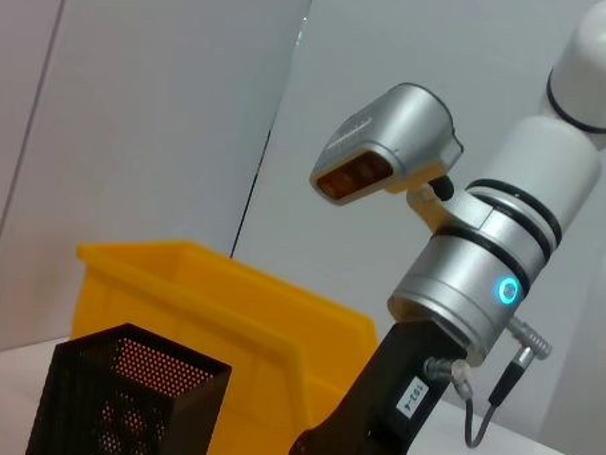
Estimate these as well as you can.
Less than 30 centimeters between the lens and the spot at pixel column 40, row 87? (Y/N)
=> N.
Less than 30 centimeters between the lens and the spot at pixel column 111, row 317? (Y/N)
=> N.
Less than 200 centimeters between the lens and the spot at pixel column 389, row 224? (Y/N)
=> Y.
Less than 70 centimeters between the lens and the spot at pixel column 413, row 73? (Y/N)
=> N.
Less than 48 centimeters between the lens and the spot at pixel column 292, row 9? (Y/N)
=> N.
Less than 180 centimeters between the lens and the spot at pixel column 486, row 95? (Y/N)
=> Y.
